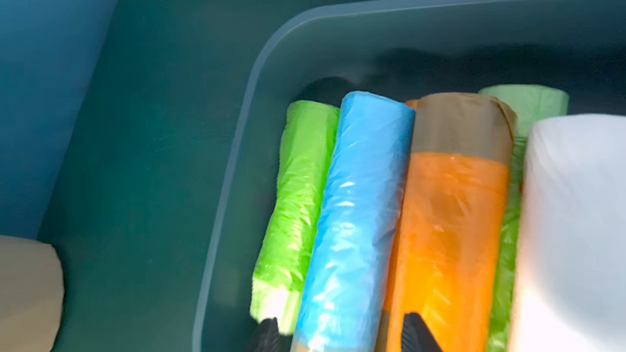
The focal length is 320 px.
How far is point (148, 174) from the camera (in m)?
0.357
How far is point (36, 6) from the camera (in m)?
0.409
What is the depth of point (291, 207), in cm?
21.3
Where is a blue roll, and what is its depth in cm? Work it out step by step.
Location: (366, 177)
Opposite edges: (319, 219), (394, 234)
Size in the image = √((394 - 319)² + (234 - 219)²) = 76 px
Real size ≈ 3.8 cm
Distance from the camera = focal length × real size / size in the image = 320 × 3.8 / 76 = 16.0 cm
